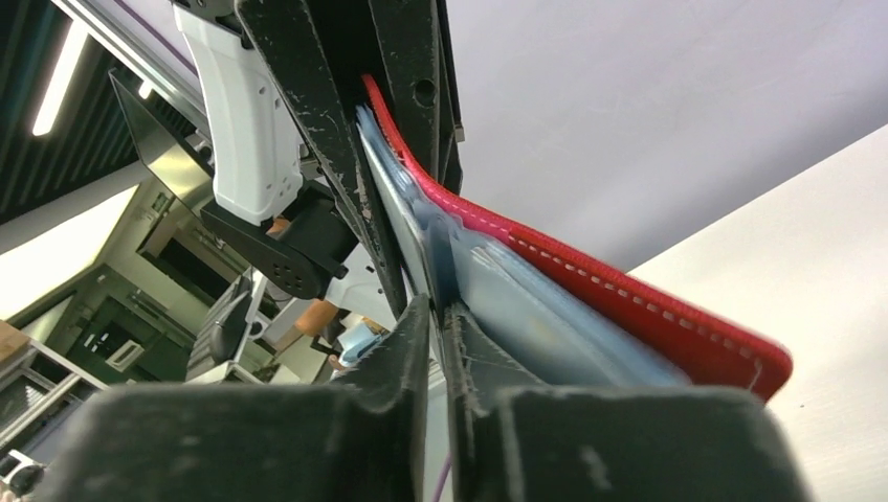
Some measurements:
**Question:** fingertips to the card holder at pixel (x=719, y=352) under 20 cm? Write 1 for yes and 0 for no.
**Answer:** 1

